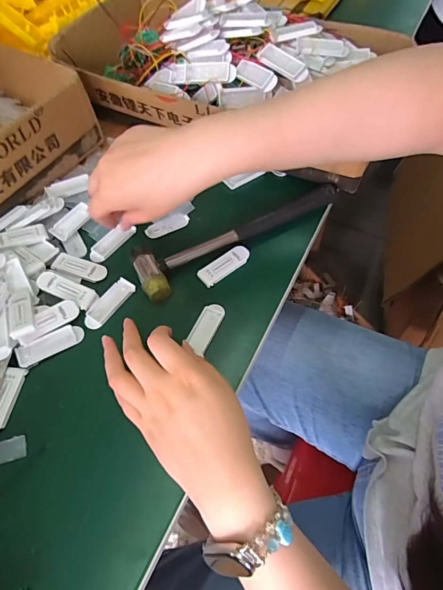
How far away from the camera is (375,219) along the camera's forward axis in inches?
53.75

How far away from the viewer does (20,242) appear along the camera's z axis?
0.374 metres

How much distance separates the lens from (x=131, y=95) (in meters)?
0.432

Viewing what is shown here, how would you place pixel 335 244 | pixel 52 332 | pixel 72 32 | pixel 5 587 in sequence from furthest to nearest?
pixel 335 244 → pixel 72 32 → pixel 52 332 → pixel 5 587

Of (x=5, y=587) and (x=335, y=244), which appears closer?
(x=5, y=587)

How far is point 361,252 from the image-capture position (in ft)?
4.593

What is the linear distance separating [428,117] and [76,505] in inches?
15.51

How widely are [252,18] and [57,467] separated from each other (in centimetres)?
49.0

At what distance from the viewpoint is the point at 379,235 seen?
1.388 metres

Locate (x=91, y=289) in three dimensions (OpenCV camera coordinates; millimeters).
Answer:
(-129, -6, 361)

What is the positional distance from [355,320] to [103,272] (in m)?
0.913

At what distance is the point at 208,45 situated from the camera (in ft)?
1.343

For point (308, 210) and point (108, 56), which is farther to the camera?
point (108, 56)

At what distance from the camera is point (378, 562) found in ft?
1.203

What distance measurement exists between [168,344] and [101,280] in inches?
5.17

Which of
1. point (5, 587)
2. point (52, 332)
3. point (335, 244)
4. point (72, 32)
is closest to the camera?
point (5, 587)

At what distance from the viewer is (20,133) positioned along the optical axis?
1.204ft

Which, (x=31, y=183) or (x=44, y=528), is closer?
(x=44, y=528)

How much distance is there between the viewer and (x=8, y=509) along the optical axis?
0.886 ft

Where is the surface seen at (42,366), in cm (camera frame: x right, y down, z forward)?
(-16.0, 6.4, 32.6)

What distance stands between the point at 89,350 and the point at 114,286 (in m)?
0.069

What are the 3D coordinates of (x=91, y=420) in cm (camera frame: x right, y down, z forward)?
(-10.7, 10.3, 29.9)

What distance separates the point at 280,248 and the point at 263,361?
0.136 m
